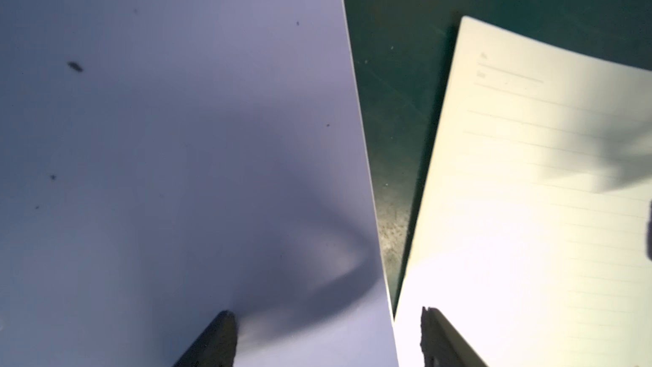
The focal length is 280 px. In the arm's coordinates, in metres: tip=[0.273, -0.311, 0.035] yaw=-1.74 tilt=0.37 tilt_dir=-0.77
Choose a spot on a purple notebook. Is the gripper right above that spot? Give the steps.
Purple notebook: at (148, 150)
Spot straight below the gripper: (319, 271)
Offset right in the image ~ -0.057 m
Offset up in the image ~ 0.049 m
Image right, in the arm's axes = (cos(yaw), sin(yaw)) = (cos(-1.74), sin(-1.74)) = (-0.168, -0.986)
Image up, in the arm's axes = (-sin(yaw), cos(yaw)) = (0.986, -0.168)
Move = offset right * image right + offset up * image up = -0.057 * (-0.168, -0.986) + 0.049 * (0.986, -0.168) = (0.058, 0.048) m
Target = tip + move = (0.273, -0.311) + (0.058, 0.048) = (0.331, -0.263) m
Length of the move = sqrt(0.058**2 + 0.048**2) = 0.075 m
Lined up (within 0.02 m)? 0.075 >= 0.02, so no
